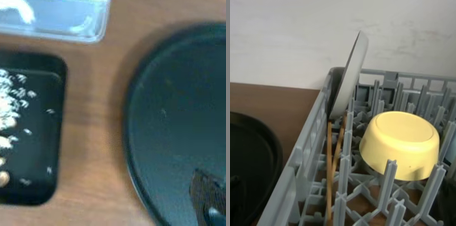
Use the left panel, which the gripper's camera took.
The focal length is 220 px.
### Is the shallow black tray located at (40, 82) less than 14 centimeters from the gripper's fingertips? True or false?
false

